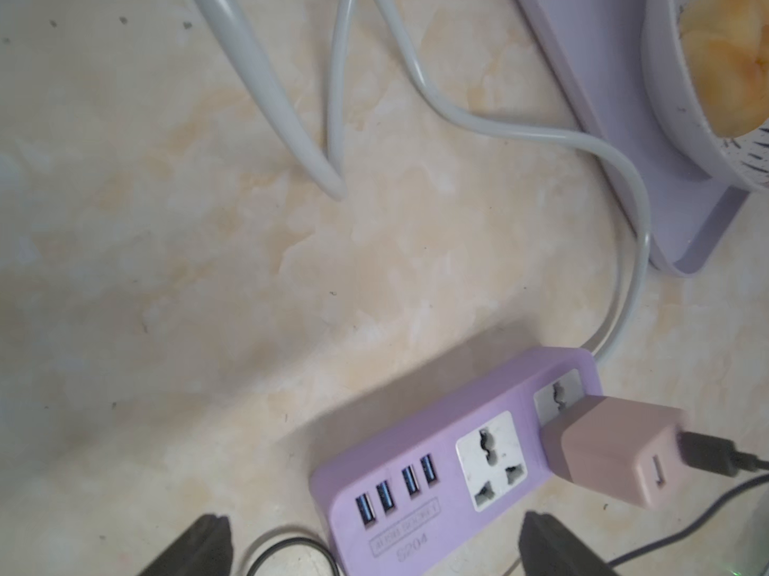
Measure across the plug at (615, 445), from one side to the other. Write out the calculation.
Physical span ≈ 4.2 cm
Opposite edges: (607, 494), (623, 399)
Span in the image = √((623 − 607)² + (494 − 399)²) = 96 px
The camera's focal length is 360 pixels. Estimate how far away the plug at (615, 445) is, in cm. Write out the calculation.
Depth = focal length × physical span ÷ span in the image = 360 × 4.2 ÷ 96 = 15.8 cm
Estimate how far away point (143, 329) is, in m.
0.135
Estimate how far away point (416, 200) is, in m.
0.183
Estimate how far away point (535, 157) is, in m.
0.217
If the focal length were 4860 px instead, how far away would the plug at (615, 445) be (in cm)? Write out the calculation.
Depth = focal length × physical span ÷ span in the image = 4860 × 4.2 ÷ 96 = 212.6 cm
